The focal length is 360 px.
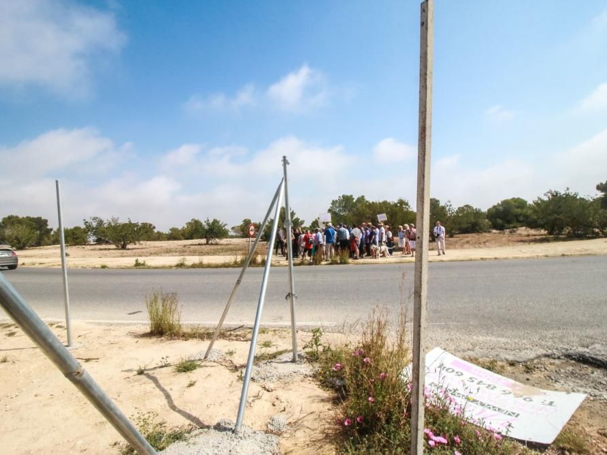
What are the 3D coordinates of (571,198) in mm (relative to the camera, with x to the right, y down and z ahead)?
(17673, -1923, 23839)

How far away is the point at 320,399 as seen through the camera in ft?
9.79

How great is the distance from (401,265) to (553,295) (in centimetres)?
645

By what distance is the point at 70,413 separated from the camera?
2939 millimetres

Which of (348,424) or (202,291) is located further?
(202,291)

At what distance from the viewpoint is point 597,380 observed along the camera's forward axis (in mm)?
3280

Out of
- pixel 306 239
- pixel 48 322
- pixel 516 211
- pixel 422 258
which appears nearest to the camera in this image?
pixel 422 258

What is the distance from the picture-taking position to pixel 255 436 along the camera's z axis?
2.49 meters

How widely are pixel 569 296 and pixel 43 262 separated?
25.9m

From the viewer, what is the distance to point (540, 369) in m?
3.55

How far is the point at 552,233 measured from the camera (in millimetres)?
25477

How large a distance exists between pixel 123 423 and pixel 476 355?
367cm

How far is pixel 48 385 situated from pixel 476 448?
3819 mm

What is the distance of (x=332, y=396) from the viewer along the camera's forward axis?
3.01 metres

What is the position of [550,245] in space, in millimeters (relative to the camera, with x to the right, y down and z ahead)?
(13531, 987, 19743)

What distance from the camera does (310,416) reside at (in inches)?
108

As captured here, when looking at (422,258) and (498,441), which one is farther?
(498,441)

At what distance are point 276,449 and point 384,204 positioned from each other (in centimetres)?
3232

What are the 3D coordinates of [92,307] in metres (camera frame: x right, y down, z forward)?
(-4.51, 1.71, 7.50)

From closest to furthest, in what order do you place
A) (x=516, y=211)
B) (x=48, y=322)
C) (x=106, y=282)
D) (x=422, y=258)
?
(x=422, y=258) → (x=48, y=322) → (x=106, y=282) → (x=516, y=211)

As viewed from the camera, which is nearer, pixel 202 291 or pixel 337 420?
pixel 337 420

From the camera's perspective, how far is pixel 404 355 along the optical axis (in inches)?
113

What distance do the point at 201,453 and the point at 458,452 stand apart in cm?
158
